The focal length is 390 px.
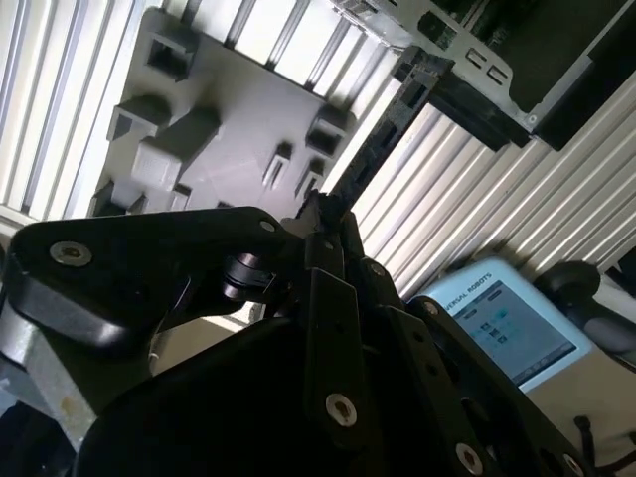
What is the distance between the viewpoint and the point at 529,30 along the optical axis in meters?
0.302

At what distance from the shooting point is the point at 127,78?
14.00 inches

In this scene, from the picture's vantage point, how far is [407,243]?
44.7 cm

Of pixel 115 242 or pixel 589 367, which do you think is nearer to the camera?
pixel 115 242

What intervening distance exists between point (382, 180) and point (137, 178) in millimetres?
241

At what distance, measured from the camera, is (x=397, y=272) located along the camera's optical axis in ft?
1.530

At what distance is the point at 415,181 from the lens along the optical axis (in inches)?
16.18

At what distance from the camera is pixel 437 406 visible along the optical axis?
2.77 inches

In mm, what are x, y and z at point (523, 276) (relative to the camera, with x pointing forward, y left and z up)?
(439, -232, -44)

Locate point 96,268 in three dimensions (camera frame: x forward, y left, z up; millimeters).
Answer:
(70, 40, -6)

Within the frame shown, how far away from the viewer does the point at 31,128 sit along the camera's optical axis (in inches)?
14.92

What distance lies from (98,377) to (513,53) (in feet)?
1.143

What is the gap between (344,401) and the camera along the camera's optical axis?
0.212 ft

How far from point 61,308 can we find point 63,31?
14.96 inches

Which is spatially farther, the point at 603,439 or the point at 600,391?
the point at 603,439

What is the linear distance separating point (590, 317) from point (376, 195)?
275 mm

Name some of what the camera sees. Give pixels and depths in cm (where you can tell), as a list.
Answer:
- ram (383, 139): 14.2 cm
- case (517, 80)
- plate (230, 130): 37.8 cm

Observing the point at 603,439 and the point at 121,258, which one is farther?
the point at 603,439
